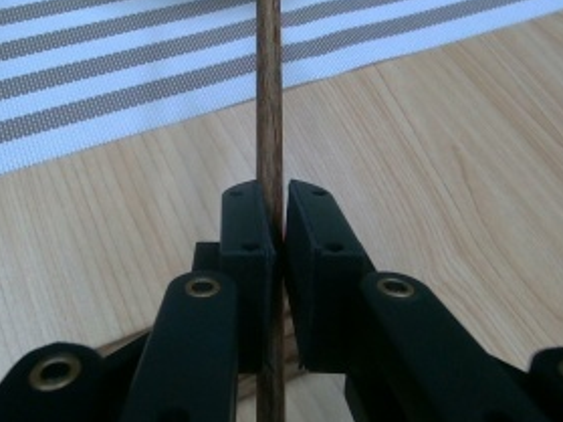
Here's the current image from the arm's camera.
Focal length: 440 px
how far is the spot at (122, 162) from the spot at (188, 208) in real life
35 millimeters
how far is the spot at (396, 31) from the striped placemat at pixel (53, 89) in real life
182 millimeters
how far is the spot at (134, 112) from the spot at (111, 142) in real life
18 millimeters
how far is the spot at (531, 352) from the spot at (307, 245) in real life
144 millimeters
In this picture, how far from the camera is the spot at (307, 245)?
82 millimeters
distance from camera to the spot at (122, 162)?
178 millimeters
How far from the camera would you say the striped placemat at pixel (53, 89) is?
185 millimeters
